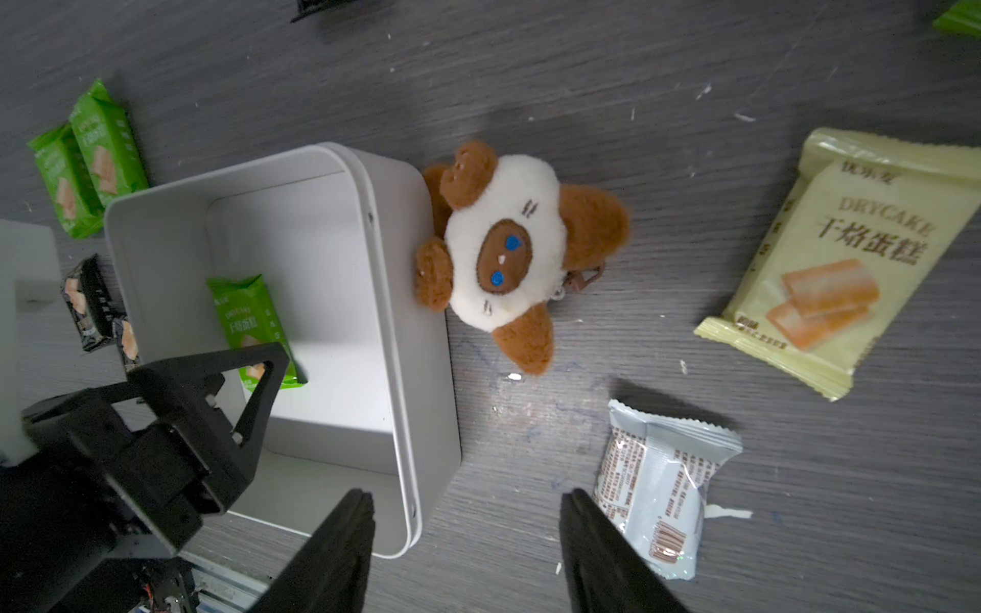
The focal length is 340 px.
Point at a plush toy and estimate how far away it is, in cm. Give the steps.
Location: (522, 228)
Opposite edges: (458, 316), (550, 166)
Span in pixels = sqrt((550 - 458)^2 + (316 - 166)^2) = 176 px
Real span ≈ 7.1 cm
Depth = focal length * real span / span in pixels = 340 * 7.1 / 176 = 13.7 cm
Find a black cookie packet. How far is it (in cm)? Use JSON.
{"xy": [83, 290], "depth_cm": 30.3}
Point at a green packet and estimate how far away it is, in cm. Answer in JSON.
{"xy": [243, 303], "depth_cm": 22.9}
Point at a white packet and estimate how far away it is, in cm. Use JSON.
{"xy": [666, 454], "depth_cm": 15.6}
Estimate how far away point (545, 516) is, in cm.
20.6
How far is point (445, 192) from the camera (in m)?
0.150
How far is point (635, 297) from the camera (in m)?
0.162
